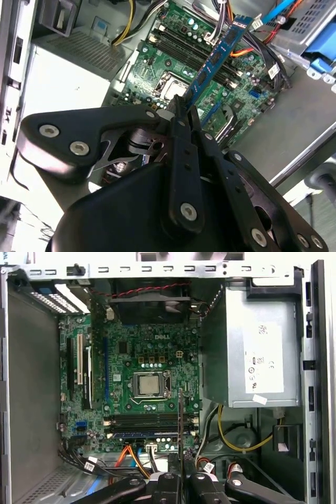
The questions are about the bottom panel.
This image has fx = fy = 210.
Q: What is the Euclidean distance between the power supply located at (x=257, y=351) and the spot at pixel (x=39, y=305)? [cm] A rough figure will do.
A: Roughly 31 cm
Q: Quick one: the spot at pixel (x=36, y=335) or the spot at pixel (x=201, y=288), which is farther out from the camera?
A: The spot at pixel (x=36, y=335)
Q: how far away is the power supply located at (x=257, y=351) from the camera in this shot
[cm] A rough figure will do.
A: Roughly 23 cm
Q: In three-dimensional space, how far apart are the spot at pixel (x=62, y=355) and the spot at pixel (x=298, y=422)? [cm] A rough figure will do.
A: Roughly 37 cm
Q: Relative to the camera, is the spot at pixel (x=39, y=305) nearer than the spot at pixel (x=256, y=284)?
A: No
